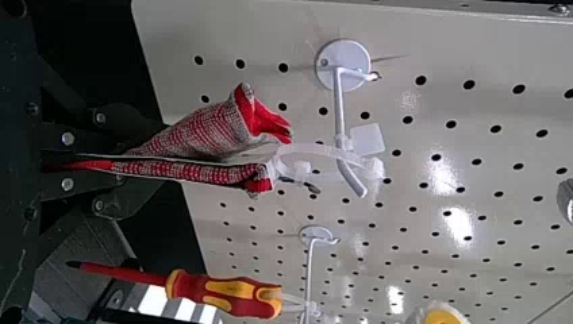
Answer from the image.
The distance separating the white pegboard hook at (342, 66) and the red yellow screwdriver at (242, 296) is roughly 0.197 m.
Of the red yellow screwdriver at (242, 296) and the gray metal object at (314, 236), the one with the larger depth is the gray metal object.
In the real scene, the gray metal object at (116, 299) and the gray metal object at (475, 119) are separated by 0.741 m, point to point.
